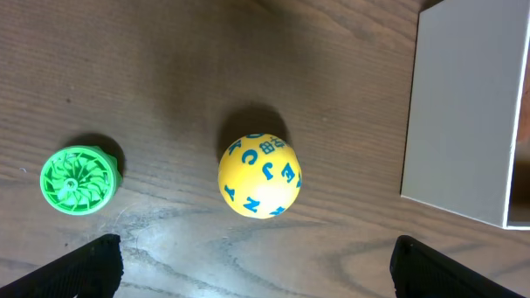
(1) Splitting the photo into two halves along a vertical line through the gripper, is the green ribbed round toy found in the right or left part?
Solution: left
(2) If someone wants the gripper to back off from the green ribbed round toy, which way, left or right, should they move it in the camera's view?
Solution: right
